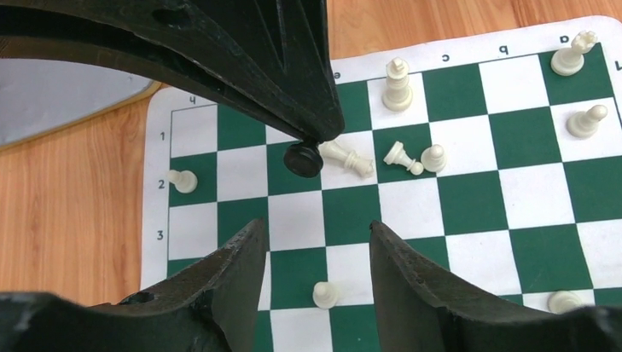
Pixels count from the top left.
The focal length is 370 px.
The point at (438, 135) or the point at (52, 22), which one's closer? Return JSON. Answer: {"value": "point at (52, 22)"}
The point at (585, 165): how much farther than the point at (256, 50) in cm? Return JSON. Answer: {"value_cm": 9.9}
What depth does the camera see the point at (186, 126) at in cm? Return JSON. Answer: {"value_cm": 27.8}
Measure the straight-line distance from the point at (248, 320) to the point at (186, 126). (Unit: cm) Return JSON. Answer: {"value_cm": 20.1}
